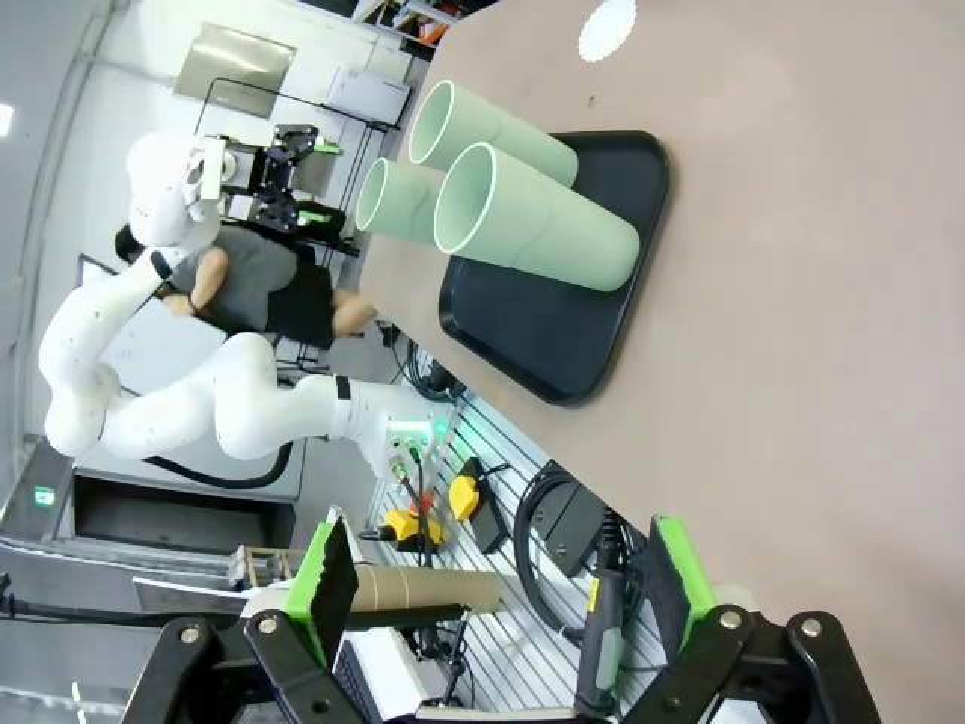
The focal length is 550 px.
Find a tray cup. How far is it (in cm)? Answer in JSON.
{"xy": [504, 214], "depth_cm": 35.1}
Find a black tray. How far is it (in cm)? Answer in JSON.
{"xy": [548, 332], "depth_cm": 52.0}
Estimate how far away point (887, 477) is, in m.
0.243
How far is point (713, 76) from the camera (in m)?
0.384
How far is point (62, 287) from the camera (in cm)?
268.1
